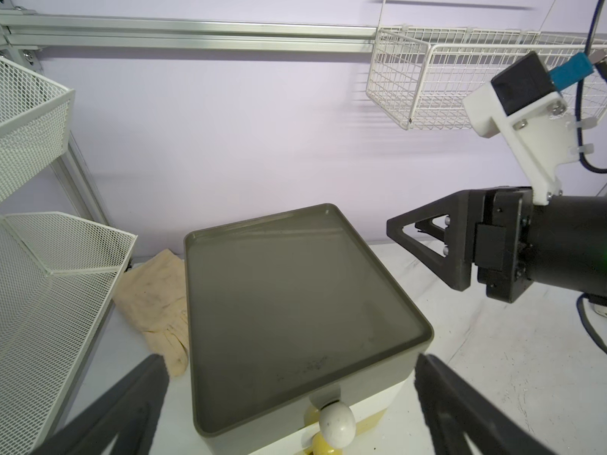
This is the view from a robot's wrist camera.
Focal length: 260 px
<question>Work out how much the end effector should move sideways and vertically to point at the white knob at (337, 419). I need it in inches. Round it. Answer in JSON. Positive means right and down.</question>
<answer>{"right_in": 1, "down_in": 5}</answer>
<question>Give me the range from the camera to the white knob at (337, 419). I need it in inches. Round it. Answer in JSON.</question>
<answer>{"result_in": 8}</answer>
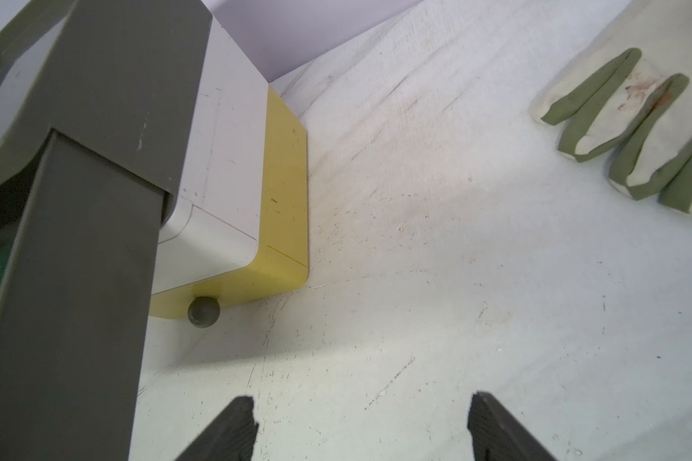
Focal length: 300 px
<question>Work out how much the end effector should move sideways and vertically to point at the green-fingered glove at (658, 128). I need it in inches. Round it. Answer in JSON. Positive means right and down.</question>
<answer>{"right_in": 8, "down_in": -2}</answer>
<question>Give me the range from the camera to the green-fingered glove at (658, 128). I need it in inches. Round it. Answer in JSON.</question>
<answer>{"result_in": 8}</answer>
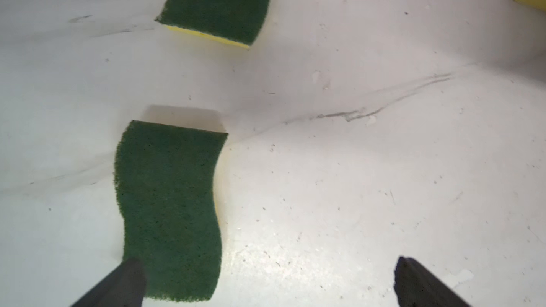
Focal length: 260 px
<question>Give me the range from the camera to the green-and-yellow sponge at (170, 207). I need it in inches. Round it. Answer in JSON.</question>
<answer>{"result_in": 7}</answer>
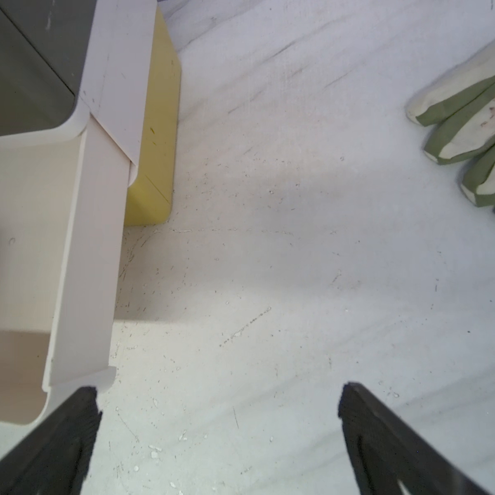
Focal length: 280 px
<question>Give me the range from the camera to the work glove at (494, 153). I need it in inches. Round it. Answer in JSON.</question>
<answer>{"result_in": 9}</answer>
